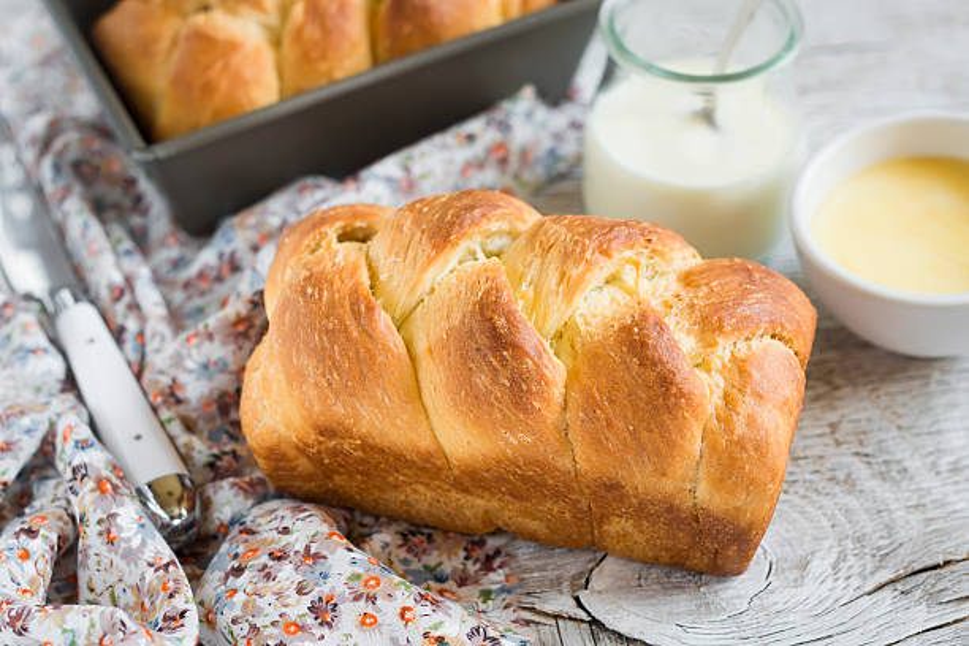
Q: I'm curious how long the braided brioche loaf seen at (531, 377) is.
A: Based on the photo, the length of the braided brioche loaf seen at (531, 377) is estimated at 7.7 inches.
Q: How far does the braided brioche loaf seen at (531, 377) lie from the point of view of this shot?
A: The estimated depth of the braided brioche loaf seen at (531, 377) from the camera is 21.6 inches.
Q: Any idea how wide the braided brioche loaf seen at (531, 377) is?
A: To fit around the braided brioche loaf seen at (531, 377), the fingers should spread 4.5 inches.
